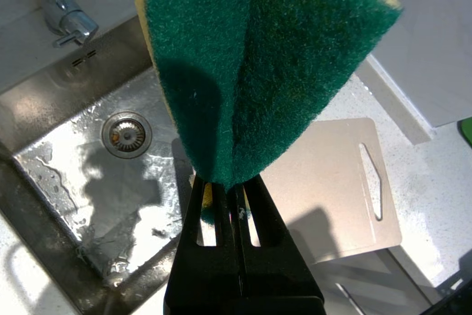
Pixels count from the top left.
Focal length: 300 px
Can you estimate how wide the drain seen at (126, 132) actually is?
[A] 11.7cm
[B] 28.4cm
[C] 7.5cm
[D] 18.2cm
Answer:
[A] 11.7cm
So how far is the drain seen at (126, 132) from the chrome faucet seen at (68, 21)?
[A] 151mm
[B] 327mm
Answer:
[B] 327mm
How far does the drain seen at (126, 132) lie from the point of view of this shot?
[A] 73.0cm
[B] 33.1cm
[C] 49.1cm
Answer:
[A] 73.0cm
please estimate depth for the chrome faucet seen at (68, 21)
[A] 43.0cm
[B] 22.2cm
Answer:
[A] 43.0cm
